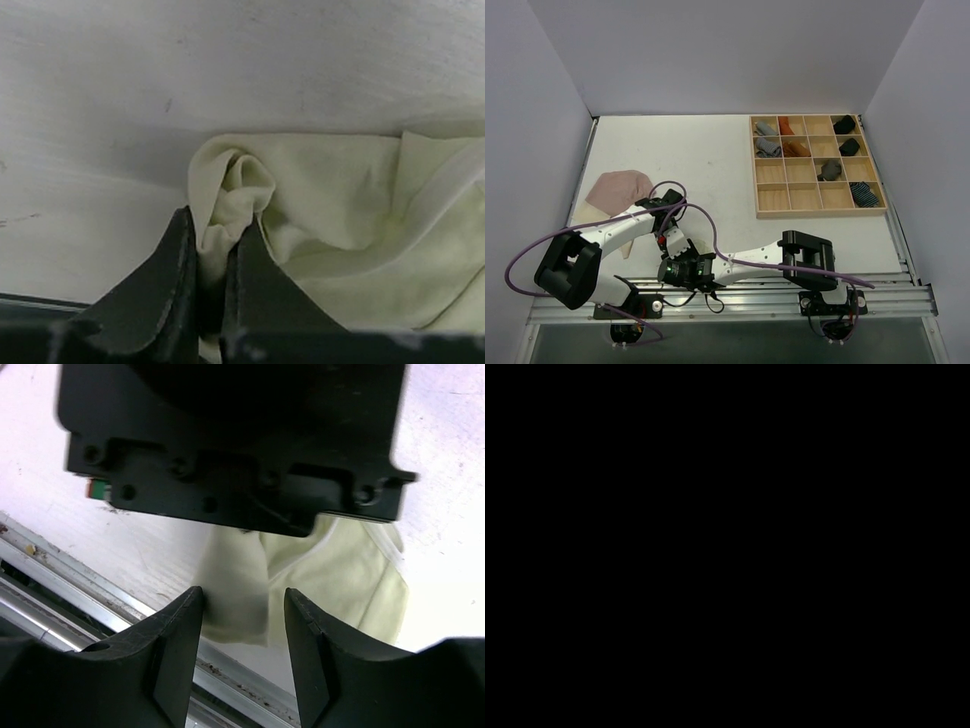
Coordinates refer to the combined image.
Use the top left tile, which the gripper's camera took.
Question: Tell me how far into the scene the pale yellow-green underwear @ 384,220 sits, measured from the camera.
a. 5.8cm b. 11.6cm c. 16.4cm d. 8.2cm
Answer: c

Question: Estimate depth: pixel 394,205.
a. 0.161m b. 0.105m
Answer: a

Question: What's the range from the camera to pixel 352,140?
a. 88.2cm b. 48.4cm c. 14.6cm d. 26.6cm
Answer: c

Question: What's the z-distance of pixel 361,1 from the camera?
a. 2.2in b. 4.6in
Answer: b

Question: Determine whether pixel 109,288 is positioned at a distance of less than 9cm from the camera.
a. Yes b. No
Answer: b

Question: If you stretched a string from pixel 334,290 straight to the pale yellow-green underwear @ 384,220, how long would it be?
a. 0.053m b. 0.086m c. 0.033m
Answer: c

